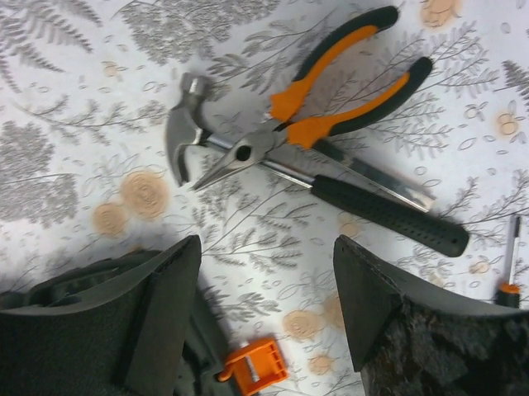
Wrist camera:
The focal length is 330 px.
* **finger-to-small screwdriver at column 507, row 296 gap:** 7.1 inches.
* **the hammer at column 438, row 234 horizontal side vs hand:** Right.
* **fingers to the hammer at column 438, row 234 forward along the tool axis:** 1.4 inches.
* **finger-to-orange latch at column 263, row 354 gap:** 6.1 inches.
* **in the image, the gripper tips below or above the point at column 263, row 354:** Above.
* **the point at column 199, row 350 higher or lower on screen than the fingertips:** Lower.
